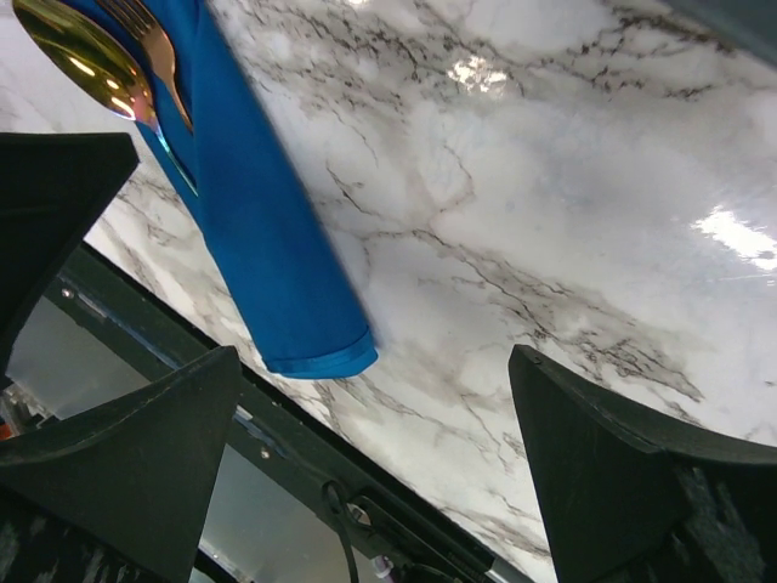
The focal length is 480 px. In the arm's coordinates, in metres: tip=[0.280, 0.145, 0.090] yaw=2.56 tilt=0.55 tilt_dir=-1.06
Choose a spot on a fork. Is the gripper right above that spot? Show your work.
Fork: pixel (143, 27)
Going straight down, the gripper lands at: (464, 245)
Error right in the picture ≈ -0.151 m
Error up in the picture ≈ 0.078 m
Picture right, in the arm's axes = (cos(yaw), sin(yaw)) = (cos(2.56), sin(2.56)) = (-0.836, 0.549)
Picture up, in the arm's axes = (-sin(yaw), cos(yaw)) = (-0.549, -0.836)
Move = error right × picture right + error up × picture up = -0.151 × (-0.836, 0.549) + 0.078 × (-0.549, -0.836) = (0.083, -0.148) m
Goal = tip + move = (0.280, 0.145) + (0.083, -0.148) = (0.363, -0.003) m
Distance to move = √(0.083² + (-0.148)²) = 0.170 m
Lined up (within 0.02 m)? 0.170 ≥ 0.02, so no
